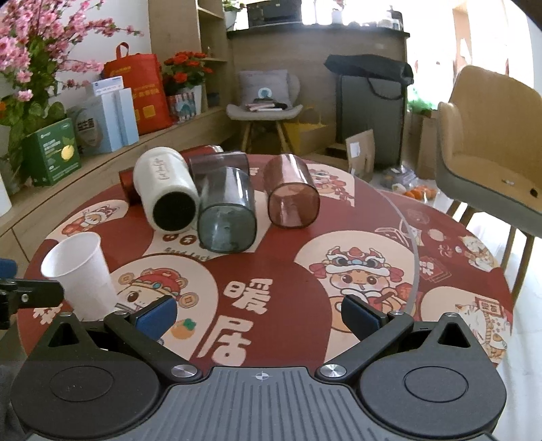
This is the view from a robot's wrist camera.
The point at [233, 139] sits 182.8 centimetres from the camera.
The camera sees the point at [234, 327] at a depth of 18.9 centimetres.
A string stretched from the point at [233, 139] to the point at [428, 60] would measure 310.2 centimetres.
